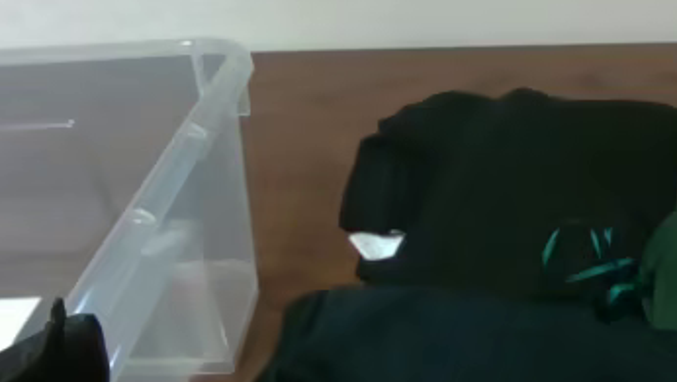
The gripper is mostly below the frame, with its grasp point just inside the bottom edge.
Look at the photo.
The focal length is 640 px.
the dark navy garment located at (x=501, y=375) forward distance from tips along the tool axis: 11.3 centimeters
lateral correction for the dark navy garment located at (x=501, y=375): right
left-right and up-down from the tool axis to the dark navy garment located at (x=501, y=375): right 3.2 centimeters, down 11.3 centimeters
